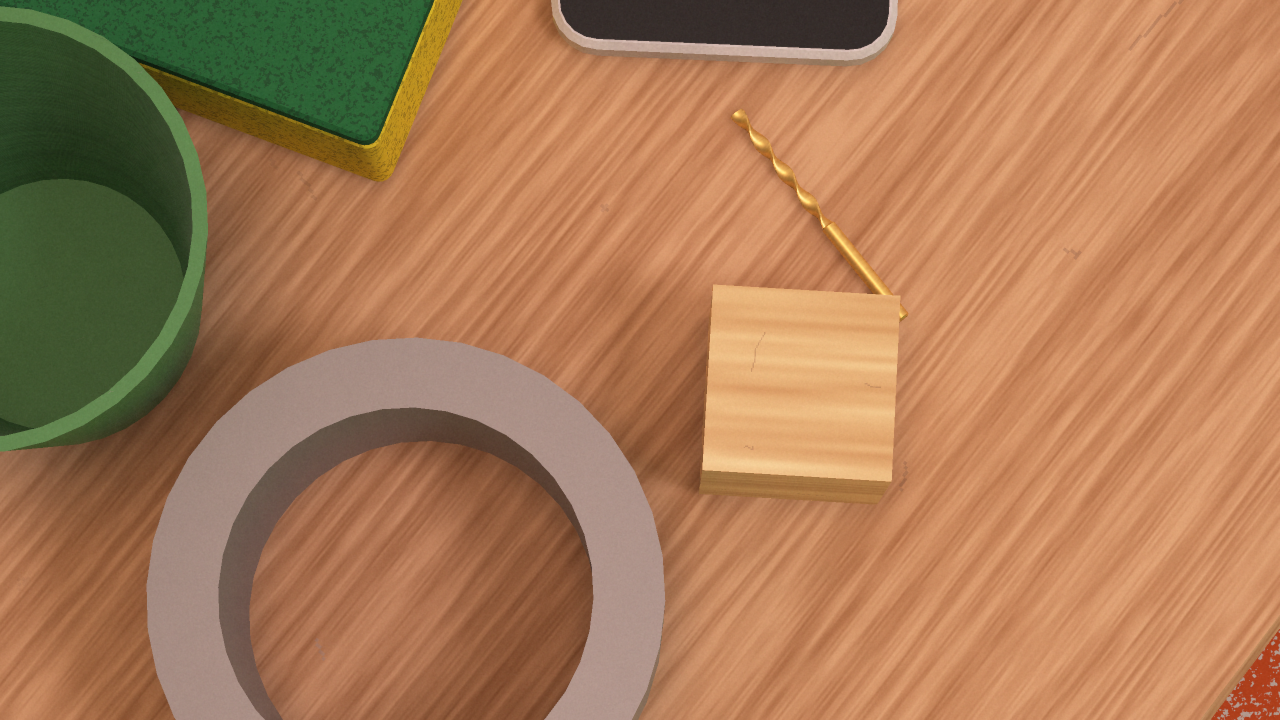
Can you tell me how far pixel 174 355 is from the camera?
0.597 metres

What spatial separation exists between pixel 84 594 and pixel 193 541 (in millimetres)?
57

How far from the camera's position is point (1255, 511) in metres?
0.650

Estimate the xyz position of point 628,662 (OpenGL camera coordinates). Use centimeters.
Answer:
(-0.2, -6.1, -59.6)

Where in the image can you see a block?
(799, 394)

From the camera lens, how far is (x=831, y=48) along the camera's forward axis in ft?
2.162

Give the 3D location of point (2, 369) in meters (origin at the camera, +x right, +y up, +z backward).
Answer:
(-0.140, -0.002, -0.651)

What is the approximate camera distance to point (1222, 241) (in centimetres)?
66.0

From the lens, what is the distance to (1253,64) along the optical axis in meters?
0.667

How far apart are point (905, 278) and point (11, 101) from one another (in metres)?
0.198

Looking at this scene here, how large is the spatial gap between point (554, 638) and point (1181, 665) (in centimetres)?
13.7

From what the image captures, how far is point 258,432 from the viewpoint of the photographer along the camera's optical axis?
0.604 metres

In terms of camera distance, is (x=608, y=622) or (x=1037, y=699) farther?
(x=1037, y=699)

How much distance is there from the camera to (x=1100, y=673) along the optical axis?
0.644 meters

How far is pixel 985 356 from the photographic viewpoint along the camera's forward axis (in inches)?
25.81

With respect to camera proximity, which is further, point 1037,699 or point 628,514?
point 1037,699

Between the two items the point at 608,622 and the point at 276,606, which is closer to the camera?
the point at 608,622
